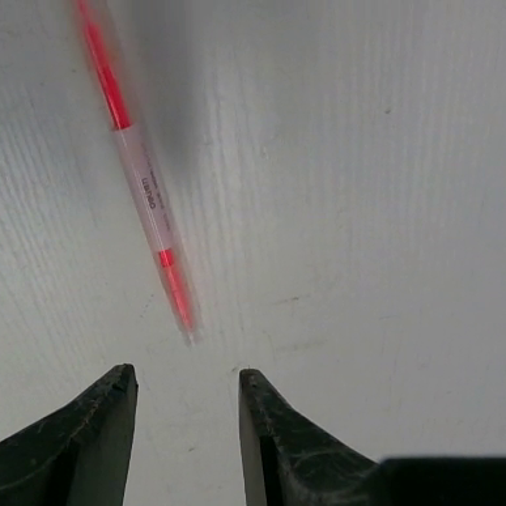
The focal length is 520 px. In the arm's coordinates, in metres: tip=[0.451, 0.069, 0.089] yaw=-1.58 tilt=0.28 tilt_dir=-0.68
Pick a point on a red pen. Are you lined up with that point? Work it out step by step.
Red pen: pixel (141, 182)
Where the gripper would land: (160, 256)
Gap right in the picture ~ -0.004 m
Gap up in the picture ~ 0.031 m
Picture right, in the arm's axes = (cos(yaw), sin(yaw)) = (cos(-1.58), sin(-1.58)) = (-0.009, -1.000)
Picture up, in the arm's axes = (-sin(yaw), cos(yaw)) = (1.000, -0.009)
Move = gap right * picture right + gap up * picture up = -0.004 * (-0.009, -1.000) + 0.031 * (1.000, -0.009) = (0.031, 0.004) m
Goal = tip + move = (0.451, 0.069) + (0.031, 0.004) = (0.482, 0.073) m
Distance to move = sqrt(0.031**2 + 0.004**2) = 0.031 m
Lined up (within 0.02 m)? 0.031 >= 0.02, so no
